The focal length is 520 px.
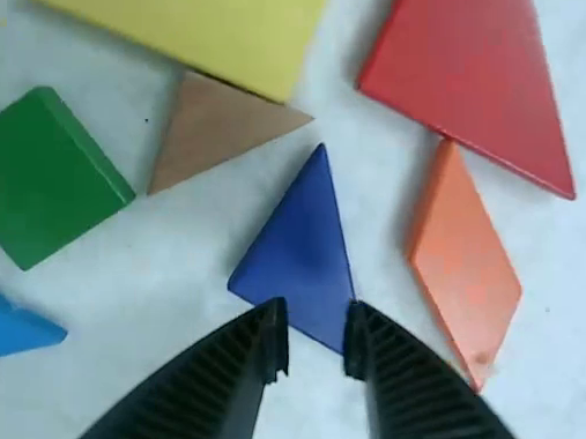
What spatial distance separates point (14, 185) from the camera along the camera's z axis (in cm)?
13.2

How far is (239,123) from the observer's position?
0.136 meters

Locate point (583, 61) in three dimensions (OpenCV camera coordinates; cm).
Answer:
(8.0, -4.3, 14.5)

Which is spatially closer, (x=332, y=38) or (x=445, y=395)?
(x=445, y=395)

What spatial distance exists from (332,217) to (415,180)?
2.6cm

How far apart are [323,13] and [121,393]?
12.2cm

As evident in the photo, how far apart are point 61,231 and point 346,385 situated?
0.094 metres

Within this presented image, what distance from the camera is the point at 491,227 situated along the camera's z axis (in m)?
0.146

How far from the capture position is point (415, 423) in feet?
0.281

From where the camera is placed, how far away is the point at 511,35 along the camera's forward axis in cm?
13.5

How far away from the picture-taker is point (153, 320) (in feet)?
0.502

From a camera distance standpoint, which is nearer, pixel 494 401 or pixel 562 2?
pixel 562 2

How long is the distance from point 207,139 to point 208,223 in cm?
2.5

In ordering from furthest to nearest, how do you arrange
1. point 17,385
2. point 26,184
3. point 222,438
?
point 17,385, point 26,184, point 222,438

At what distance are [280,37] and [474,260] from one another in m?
0.080

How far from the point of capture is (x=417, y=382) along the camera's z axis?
0.315 ft

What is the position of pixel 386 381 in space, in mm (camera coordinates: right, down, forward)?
(17, 30, 97)

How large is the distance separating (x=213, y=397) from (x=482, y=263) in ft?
0.292

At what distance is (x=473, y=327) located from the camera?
151mm

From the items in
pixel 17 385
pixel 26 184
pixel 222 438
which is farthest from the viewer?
pixel 17 385

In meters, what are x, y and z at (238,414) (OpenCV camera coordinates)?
(-0.010, 0.035, 0.095)

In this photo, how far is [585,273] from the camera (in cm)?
16.0

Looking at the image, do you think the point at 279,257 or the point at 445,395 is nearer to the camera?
the point at 445,395
